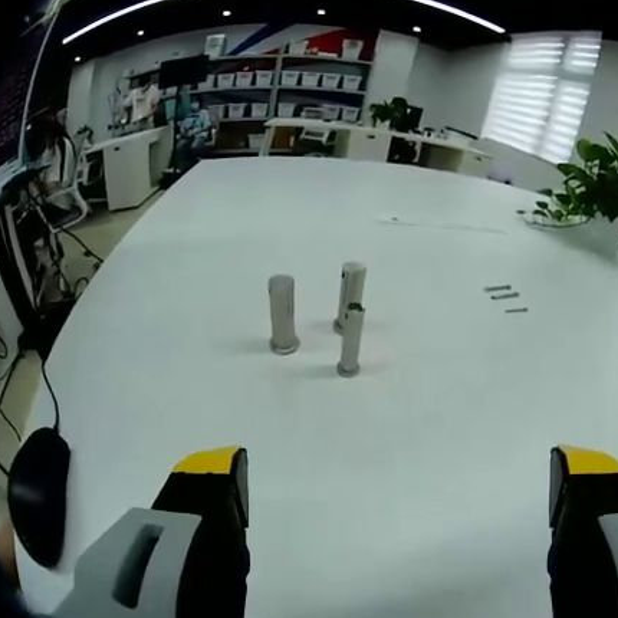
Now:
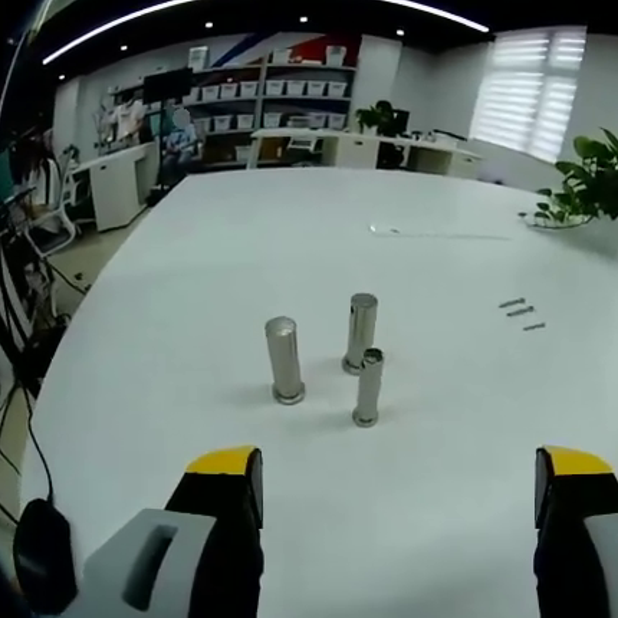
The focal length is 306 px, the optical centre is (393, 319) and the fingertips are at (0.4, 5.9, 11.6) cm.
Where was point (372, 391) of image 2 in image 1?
[353, 341]
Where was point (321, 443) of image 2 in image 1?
[307, 388]
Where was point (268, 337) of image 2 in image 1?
[269, 293]
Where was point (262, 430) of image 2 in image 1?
[256, 378]
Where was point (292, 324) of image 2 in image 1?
[290, 280]
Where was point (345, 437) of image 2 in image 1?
[329, 385]
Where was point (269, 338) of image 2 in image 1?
[271, 294]
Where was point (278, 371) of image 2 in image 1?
[275, 325]
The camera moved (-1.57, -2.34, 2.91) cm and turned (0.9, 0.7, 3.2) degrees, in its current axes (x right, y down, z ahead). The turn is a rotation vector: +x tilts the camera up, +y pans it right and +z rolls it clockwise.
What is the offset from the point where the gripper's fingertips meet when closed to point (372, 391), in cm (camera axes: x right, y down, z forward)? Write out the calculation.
Same point in image 1: (353, 341)
Lens distortion: small
With the camera's turn undone = (353, 341) rotated by (-0.9, -0.7, -3.2) degrees = (351, 348)
Disparity in y = 348 − 391 = -43 px
Pixels from centre = 348 − 319 = 29 px
Depth = (focal length × move down − pixels from centre × move ahead) ÷ disparity = (306 × (-2.34) − 29 × 2.91) ÷ (-43) = (-716.04 − 84.39) ÷ (-43) = -800.43 ÷ (-43) = 18.6 cm
Right of the camera = (x − centre x) × depth ÷ focal length = (372 − 393) × 18.6 ÷ 306 = -1.3 cm
Down from the camera = (y − centre y) × depth ÷ focal length = (391 − 319) × 18.6 ÷ 306 = 4.4 cm
From the fingertips = (right, down, depth) − fingertips = (-1.3, 4.4, 18.6) − (0.4, 5.9, 11.6) = (-1.7, -1.5, 7.0) cm
Between the fingers? no
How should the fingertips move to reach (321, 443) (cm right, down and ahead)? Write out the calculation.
Same point in image 1: (307, 388)
Lens distortion: too large to triangulate
Depth by eye ≈ 18.9 cm
Right of the camera ≈ -4.9 cm
Down from the camera ≈ 8.3 cm
From the fingertips = (right, down, depth) − fingertips = (-4.9, 8.3, 18.9) − (0.4, 5.9, 11.6) = (-5.3, 2.4, 7.3) cm
Between the fingers? no
